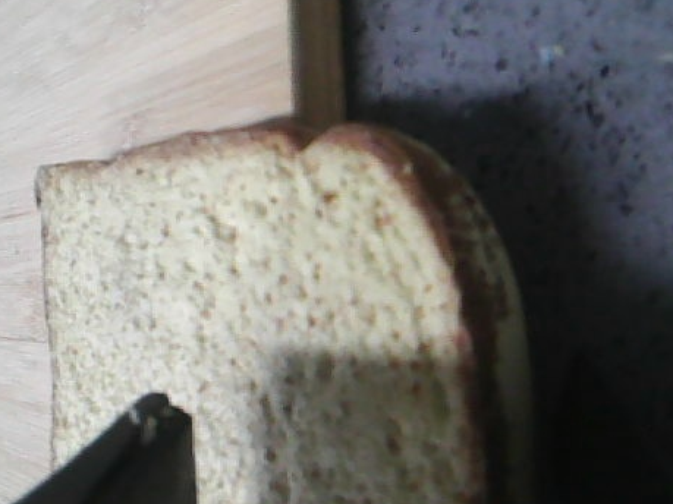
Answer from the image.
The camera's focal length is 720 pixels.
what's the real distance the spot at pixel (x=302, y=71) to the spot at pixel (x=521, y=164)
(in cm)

5.2

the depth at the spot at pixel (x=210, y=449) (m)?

0.150

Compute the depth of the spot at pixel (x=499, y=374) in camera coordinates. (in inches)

4.2

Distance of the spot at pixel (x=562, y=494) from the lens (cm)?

10.4

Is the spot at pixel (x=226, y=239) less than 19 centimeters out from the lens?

yes

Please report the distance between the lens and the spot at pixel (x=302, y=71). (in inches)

6.2

